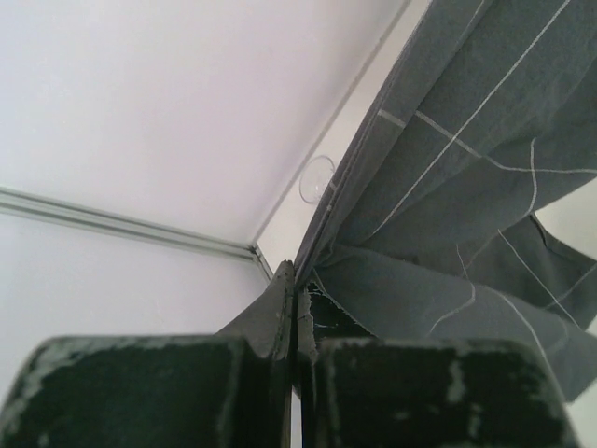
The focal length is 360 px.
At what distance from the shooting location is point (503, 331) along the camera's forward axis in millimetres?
219

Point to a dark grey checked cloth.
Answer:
[448, 187]

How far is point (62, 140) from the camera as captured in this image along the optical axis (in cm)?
59.0

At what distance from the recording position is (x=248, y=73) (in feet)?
2.15

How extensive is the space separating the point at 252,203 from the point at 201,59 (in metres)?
0.32

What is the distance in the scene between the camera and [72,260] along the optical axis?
58.3 centimetres

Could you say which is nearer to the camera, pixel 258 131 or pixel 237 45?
pixel 237 45

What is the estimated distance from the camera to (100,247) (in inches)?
25.28

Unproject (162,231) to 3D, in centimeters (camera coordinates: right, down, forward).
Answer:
(-29.0, 1.5, 75.9)

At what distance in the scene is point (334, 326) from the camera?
8.3cm

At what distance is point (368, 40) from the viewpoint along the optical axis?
712 millimetres

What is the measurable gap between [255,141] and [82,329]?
44.8 cm

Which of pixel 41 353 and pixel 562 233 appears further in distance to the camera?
pixel 562 233

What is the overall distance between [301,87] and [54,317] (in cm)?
56.6

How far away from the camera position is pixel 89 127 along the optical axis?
0.59 metres

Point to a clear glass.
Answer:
(318, 180)

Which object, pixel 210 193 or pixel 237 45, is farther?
pixel 210 193

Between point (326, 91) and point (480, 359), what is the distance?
762 mm

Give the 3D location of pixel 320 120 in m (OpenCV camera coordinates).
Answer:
(0.041, -0.221, 0.774)
